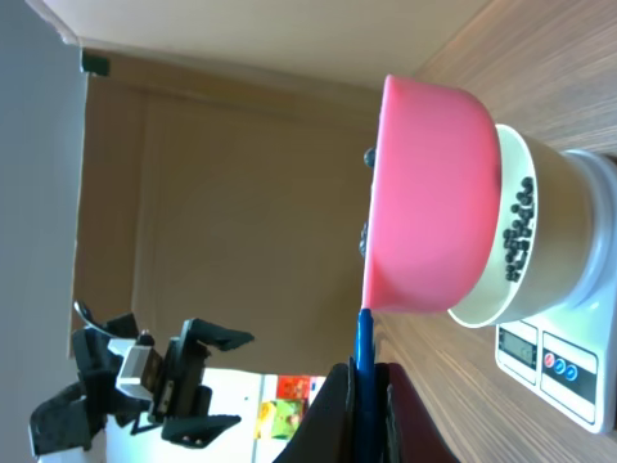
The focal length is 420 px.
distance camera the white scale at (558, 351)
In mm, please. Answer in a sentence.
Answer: The white scale at (558, 351) lies at roughly 349 mm from the camera.
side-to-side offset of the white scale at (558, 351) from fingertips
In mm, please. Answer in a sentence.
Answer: The TCP must translate sideways to align with the white scale at (558, 351), by 157 mm to the right.
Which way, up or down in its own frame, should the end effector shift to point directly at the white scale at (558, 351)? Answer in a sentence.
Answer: In the gripper frame, pointing straight at the white scale at (558, 351) requires the gripper to move down.
